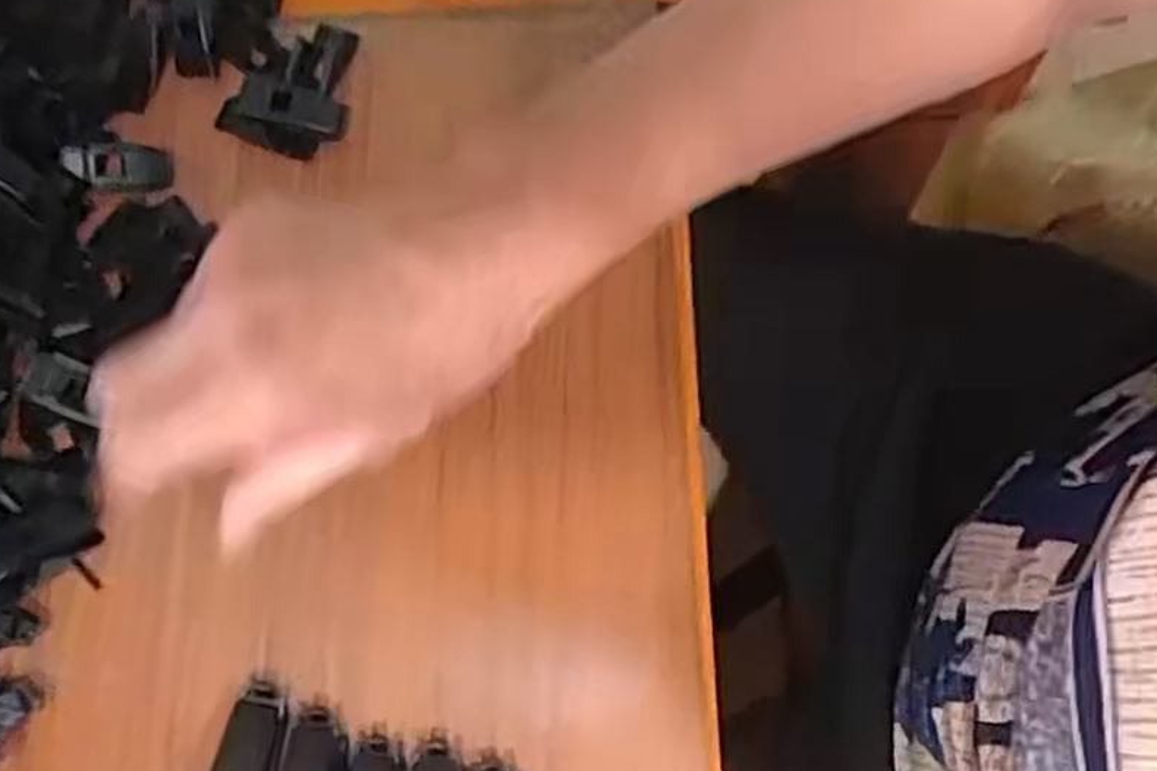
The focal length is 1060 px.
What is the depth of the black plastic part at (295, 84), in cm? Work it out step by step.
Endpoints: (216, 120), (349, 119)
Real size: about 5.2 cm
Size in pixels = sqrt((349 - 216)^2 + (120 - 119)^2) = 133 px
Distance from the camera = focal length * real size / size in pixels = 1060 * 5.2 / 133 = 41.4 cm
